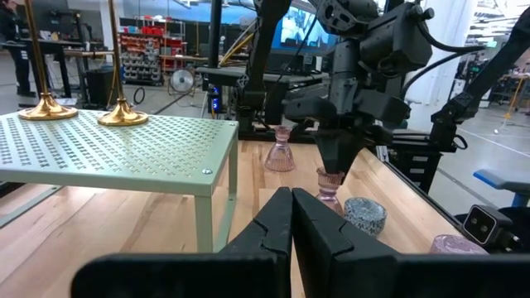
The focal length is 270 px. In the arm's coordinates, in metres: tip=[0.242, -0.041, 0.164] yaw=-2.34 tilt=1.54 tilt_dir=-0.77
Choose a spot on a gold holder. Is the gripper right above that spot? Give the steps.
Gold holder: pixel (48, 111)
Spot straight below the gripper: below the picture
Error right in the picture ≈ -0.313 m
Error up in the picture ≈ 0.266 m
Picture right, in the arm's axes = (cos(yaw), sin(yaw)) = (cos(-2.34), sin(-2.34)) = (-0.696, -0.718)
Picture up, in the arm's axes = (-sin(yaw), cos(yaw)) = (0.718, -0.696)
Move = error right × picture right + error up × picture up = -0.313 × (-0.696, -0.718) + 0.266 × (0.718, -0.696) = (0.409, 0.040) m
Target = tip + move = (0.242, -0.041) + (0.409, 0.040) = (0.651, -0.001) m
Length of the move = √(0.409² + 0.040²) = 0.411 m
Lined up (within 0.02 m)? 0.411 ≥ 0.02, so no
